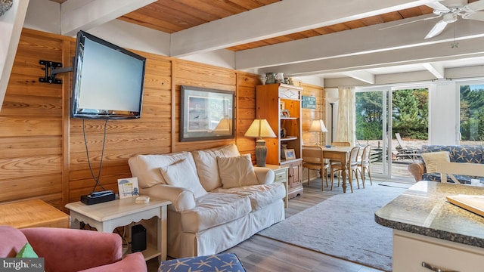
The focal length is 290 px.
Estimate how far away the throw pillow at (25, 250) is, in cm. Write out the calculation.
Opposite edges: (15, 256), (38, 256)
True span ≈ 10.6 cm
Span in the image = 38 - 15 = 23 px
Depth = focal length · true span / span in the image = 290 · 10.6 / 23 = 133.7 cm
